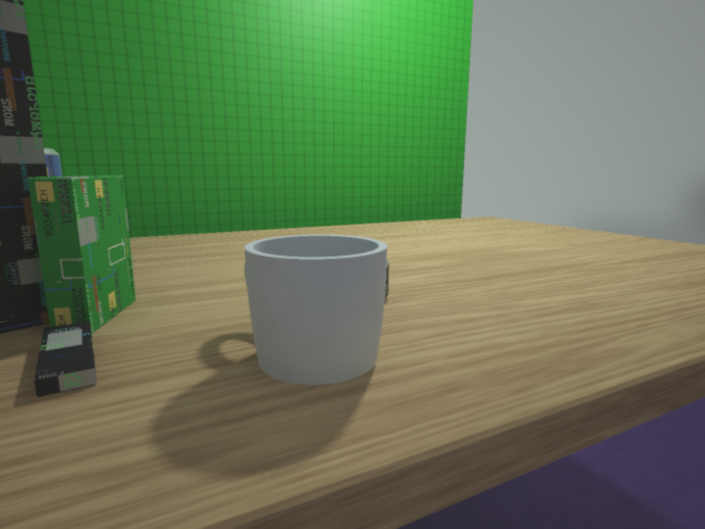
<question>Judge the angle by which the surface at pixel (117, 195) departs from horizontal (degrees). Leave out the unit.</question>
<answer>90</answer>
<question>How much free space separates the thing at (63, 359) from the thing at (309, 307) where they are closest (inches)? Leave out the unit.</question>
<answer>3.1</answer>
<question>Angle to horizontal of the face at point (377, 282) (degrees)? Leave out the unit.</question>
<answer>89</answer>
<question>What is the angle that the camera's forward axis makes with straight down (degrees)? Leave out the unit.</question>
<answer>78</answer>
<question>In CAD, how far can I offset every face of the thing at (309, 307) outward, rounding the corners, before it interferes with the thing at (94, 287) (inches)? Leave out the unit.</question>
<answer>3.9</answer>
